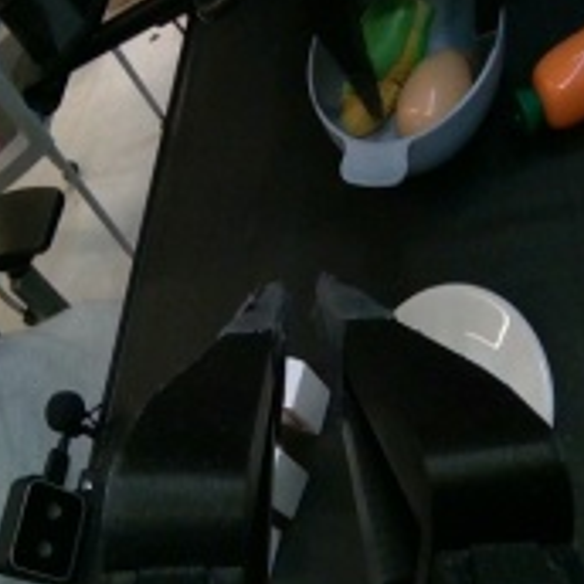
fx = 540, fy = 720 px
From the lens, the egg seen at [439, 100] is about 33 centimetres away.
The z-distance from the camera to the surface at [191, 565] is 7 centimetres.
The surface at [375, 327] sits 11 centimetres from the camera.
